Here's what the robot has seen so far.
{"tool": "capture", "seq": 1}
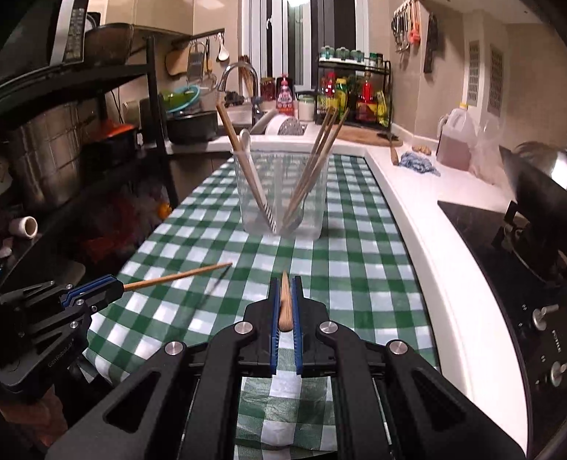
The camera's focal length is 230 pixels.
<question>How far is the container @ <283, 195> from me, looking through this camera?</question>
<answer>Around 0.360 m.</answer>
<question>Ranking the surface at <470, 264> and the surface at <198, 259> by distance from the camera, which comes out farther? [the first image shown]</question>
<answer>The surface at <198, 259>.</answer>
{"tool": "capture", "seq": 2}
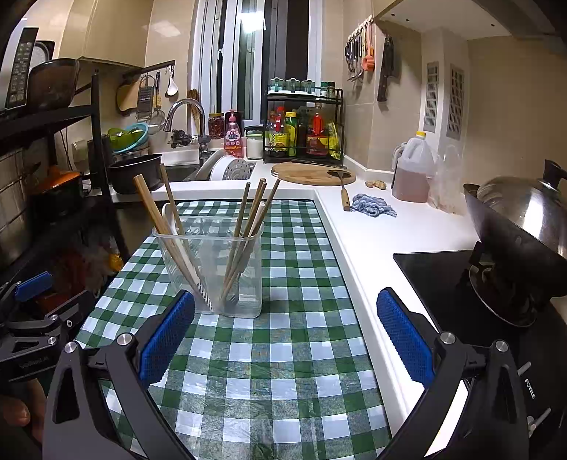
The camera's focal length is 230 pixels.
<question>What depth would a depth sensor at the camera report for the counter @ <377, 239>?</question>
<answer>Around 0.462 m.</answer>
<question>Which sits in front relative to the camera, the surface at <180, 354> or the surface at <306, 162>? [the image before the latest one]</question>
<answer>The surface at <180, 354>.</answer>
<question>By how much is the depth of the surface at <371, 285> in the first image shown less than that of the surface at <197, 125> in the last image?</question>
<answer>0.866 m.</answer>
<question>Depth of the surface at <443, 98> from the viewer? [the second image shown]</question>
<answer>Around 0.554 m.</answer>
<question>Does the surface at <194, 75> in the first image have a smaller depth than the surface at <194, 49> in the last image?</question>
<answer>No.</answer>
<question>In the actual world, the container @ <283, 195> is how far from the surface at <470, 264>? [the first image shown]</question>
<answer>Around 0.320 m.</answer>
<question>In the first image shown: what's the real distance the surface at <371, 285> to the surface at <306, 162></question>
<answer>Around 0.202 m.</answer>
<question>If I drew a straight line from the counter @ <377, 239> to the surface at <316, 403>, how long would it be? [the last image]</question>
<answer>Around 0.355 m.</answer>
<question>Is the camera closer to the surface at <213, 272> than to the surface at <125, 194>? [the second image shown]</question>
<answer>Yes.</answer>
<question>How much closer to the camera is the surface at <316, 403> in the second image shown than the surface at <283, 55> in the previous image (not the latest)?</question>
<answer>0.883 m.</answer>
